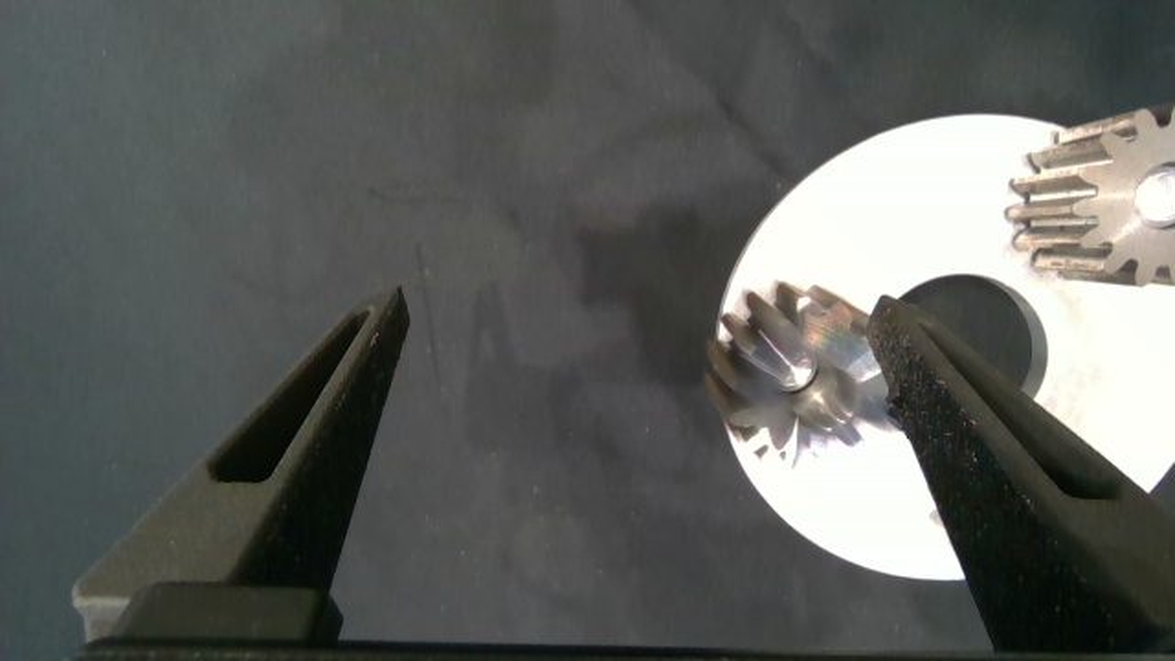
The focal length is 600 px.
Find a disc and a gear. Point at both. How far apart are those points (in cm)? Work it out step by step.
Disc: at (887, 223), depth ≈ 16.4 cm
Gear: at (1095, 212), depth ≈ 13.6 cm
Difference in the image plane ≈ 3.4 cm
Depth difference = 16.4 − 13.6 = 2.8 cm
Distance = √(difference in the image plane² + depth difference²) = √(3.4² + 2.8²) = 4.4 cm
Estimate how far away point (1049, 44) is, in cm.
16.0
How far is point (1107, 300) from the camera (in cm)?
16.2
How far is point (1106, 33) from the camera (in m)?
0.159
